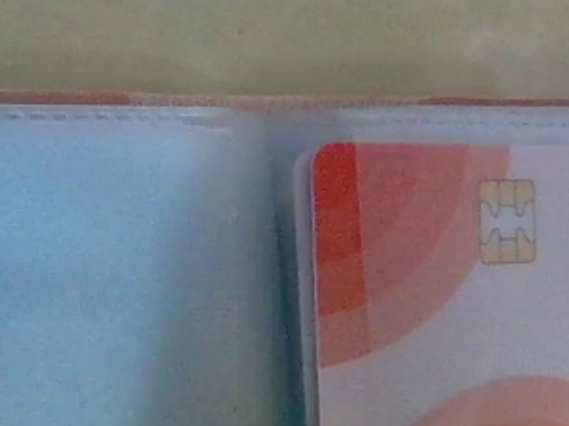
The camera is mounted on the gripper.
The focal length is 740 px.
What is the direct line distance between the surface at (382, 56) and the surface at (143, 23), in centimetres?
About 3.6 cm
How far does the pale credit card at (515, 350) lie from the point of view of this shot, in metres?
About 0.095 m
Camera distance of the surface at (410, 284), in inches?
About 3.6 in
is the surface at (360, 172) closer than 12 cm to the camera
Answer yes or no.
Yes
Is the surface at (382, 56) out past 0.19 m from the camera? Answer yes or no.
No
